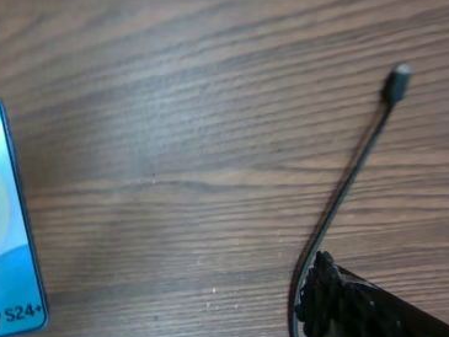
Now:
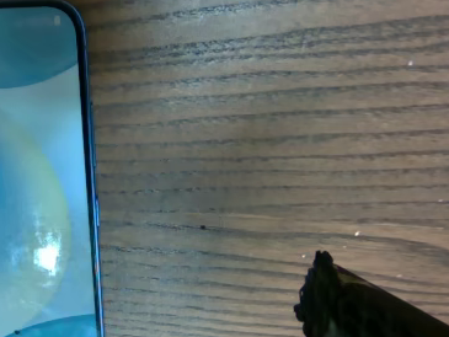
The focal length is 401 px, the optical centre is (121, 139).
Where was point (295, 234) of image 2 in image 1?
[123, 187]
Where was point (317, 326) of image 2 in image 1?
on the gripper
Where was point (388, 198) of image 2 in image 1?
[161, 161]
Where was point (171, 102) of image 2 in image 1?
[47, 133]
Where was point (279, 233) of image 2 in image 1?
[114, 188]
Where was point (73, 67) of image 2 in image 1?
[0, 122]
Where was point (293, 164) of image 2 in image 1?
[110, 152]
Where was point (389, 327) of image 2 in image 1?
on the gripper
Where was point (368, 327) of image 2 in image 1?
on the gripper
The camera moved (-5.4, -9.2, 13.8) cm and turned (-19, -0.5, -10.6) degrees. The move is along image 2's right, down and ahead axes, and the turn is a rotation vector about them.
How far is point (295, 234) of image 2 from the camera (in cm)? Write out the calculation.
Same point in image 1: (123, 187)
Lens distortion: small
Without the rotation = (123, 187) rotated by (19, 0.5, 10.6) degrees = (130, 53)
Disparity in y = 53 - 234 = -181 px
Pixels from centre = 53 - 139 = -86 px
Depth = (focal length * move down - pixels from centre * move ahead) / disparity = (401 * (-9.2) - (-86) * 13.8) / (-181) = (-3689.2 - (-1186.8)) / (-181) = -2502.4 / (-181) = 13.8 cm
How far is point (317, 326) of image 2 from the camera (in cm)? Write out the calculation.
Same point in image 1: it moves with the camera, so can't triangulate
Depth by eye: about 9.3 cm
